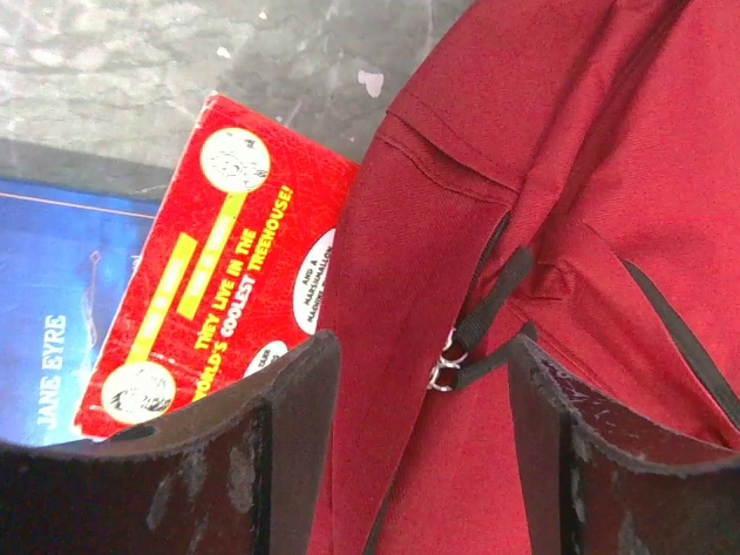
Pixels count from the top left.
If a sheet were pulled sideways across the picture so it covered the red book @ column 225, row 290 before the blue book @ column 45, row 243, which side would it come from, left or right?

right

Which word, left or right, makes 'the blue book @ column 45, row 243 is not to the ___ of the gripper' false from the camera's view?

left

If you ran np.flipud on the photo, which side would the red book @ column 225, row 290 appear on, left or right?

left

